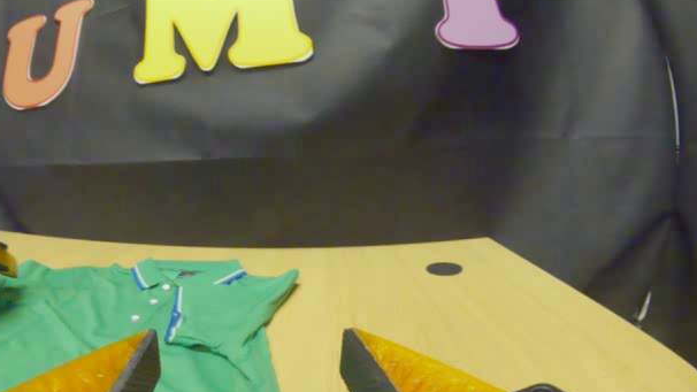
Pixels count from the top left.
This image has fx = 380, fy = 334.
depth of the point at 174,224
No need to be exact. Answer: Roughly 64 cm
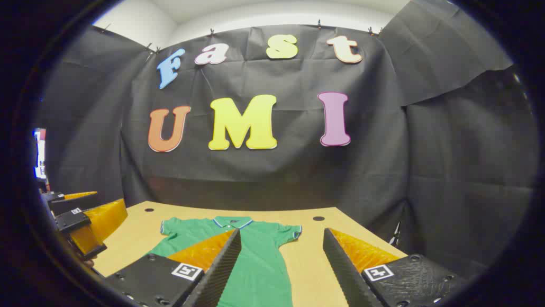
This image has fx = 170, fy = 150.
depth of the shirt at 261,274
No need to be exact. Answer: Roughly 33 cm
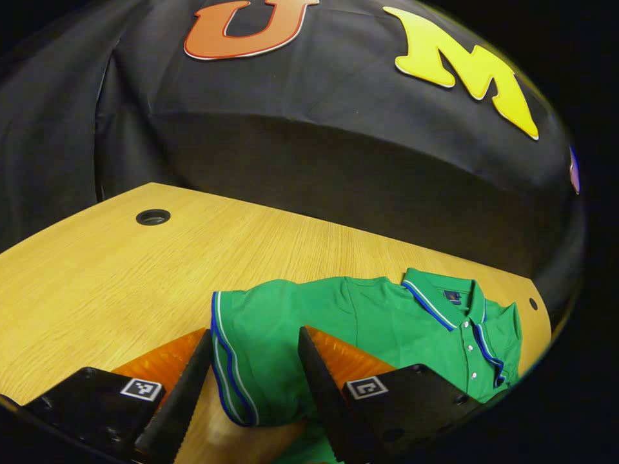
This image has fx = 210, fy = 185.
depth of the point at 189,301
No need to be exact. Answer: Roughly 15 cm
